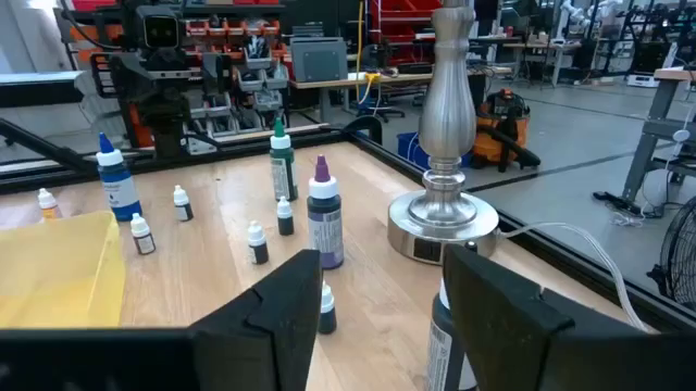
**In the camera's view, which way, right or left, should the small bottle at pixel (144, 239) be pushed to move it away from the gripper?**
left

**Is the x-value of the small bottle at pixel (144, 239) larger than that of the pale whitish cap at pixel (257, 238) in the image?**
no

